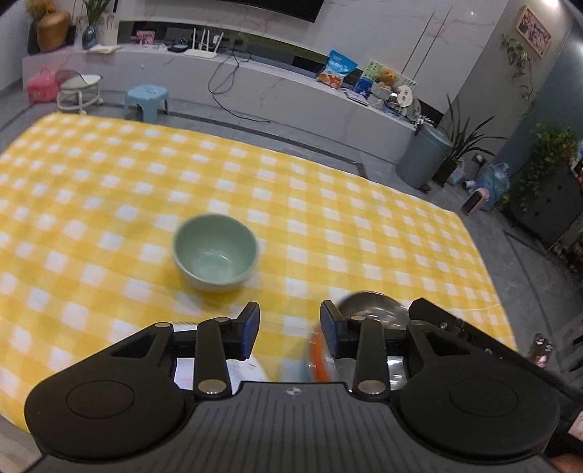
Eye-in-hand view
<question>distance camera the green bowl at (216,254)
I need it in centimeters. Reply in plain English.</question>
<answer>The distance from the camera to the green bowl at (216,254) is 31.0 cm.</answer>
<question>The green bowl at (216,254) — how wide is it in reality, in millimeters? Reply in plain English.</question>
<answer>The green bowl at (216,254) is roughly 90 mm across.</answer>
